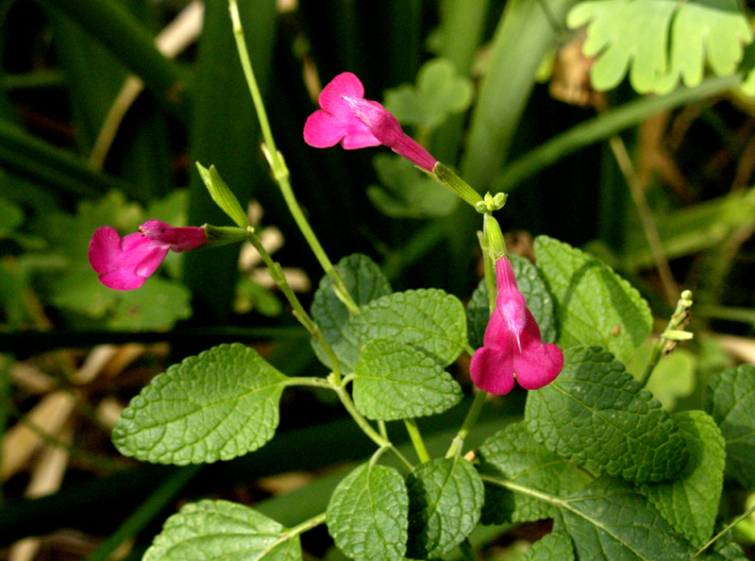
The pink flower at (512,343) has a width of 1.3 centimetres.
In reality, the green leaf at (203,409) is 1.8 centimetres wide.
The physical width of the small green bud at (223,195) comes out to 0.3 centimetres.
